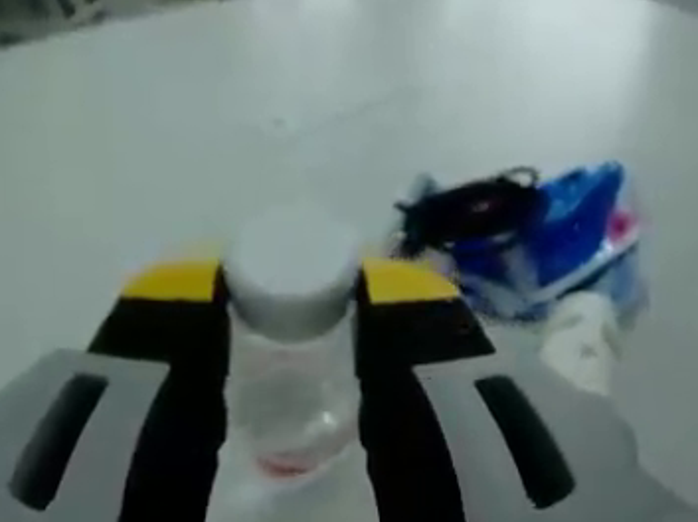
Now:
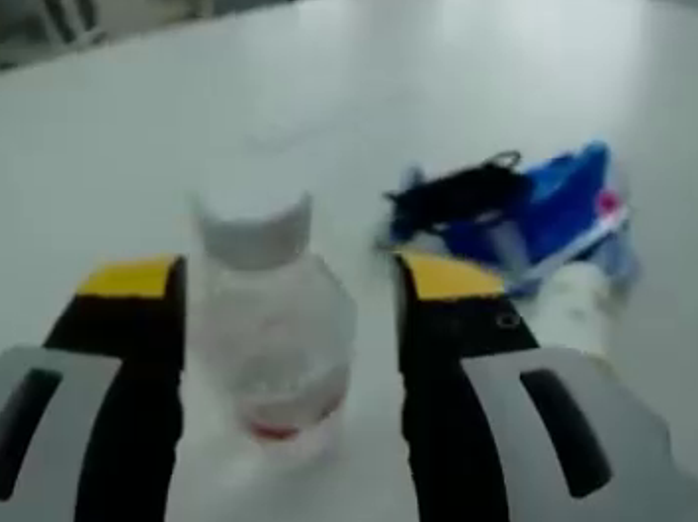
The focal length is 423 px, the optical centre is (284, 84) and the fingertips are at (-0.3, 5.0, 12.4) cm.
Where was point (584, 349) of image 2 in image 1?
[586, 386]
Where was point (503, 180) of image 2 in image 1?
[516, 198]
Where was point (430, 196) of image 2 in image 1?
[441, 210]
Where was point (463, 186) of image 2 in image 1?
[475, 201]
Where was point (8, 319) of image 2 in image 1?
[10, 303]
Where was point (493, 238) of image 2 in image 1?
[505, 259]
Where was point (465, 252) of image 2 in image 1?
[473, 271]
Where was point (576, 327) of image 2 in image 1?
[584, 364]
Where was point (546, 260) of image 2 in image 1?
[555, 283]
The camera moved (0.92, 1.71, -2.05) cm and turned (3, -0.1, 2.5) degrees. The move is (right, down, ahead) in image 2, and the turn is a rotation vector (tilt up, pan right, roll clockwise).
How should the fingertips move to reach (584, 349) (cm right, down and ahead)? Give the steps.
Match in image 1: (586, 386)
Lens distortion: too large to triangulate
Depth ~ 13.0 cm
Right of the camera ~ 14.2 cm
Down from the camera ~ 12.5 cm
Offset = (right, down, depth) - fingertips = (14.2, 12.5, 13.0) - (-0.3, 5.0, 12.4) = (14.5, 7.5, 0.6) cm
Between the fingers? no
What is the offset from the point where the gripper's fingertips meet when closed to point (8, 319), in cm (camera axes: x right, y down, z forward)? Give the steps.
Match in image 1: (10, 303)
Lens distortion: too large to triangulate
Depth ~ 22.4 cm
Right of the camera ~ -20.3 cm
Down from the camera ~ 17.3 cm
Offset = (right, down, depth) - fingertips = (-20.3, 17.3, 22.4) - (-0.3, 5.0, 12.4) = (-20.0, 12.3, 10.0) cm
Between the fingers? no
